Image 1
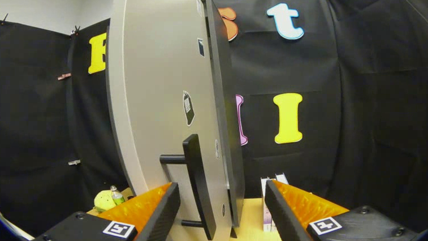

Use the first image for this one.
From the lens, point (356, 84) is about 78.5 centimetres away.
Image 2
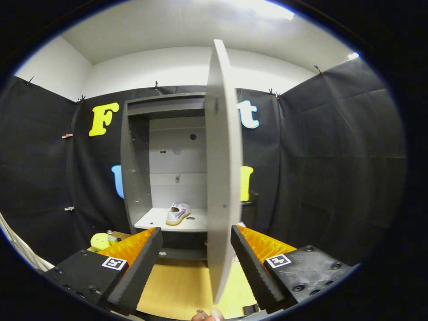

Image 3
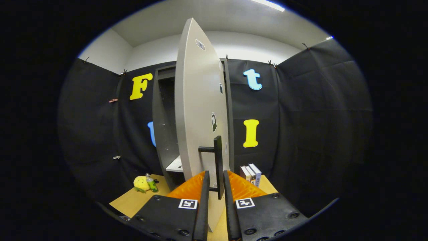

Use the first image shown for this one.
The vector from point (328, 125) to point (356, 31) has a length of 66.0 centimetres.
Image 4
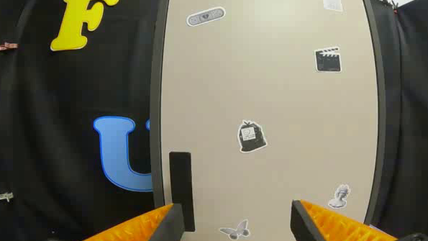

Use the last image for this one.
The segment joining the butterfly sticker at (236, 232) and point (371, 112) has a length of 30.8 centimetres.
